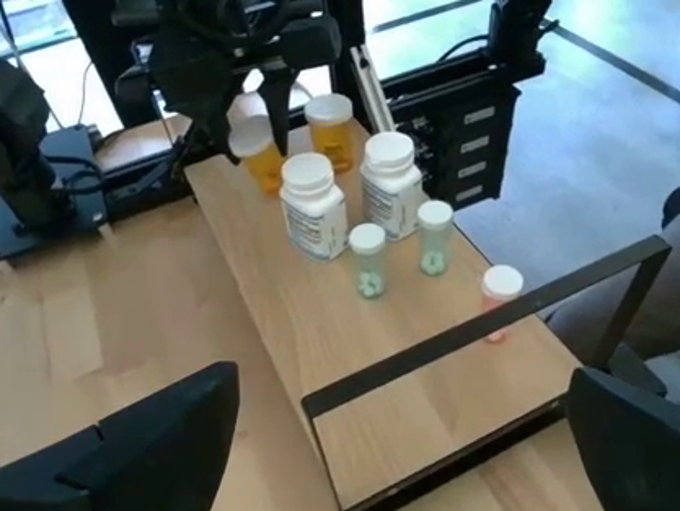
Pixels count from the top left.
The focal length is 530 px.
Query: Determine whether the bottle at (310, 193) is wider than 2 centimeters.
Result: Yep
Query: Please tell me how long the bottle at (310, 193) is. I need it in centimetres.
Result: 8.9 centimeters
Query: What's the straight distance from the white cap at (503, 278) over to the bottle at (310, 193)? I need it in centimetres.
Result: 15.9 centimeters
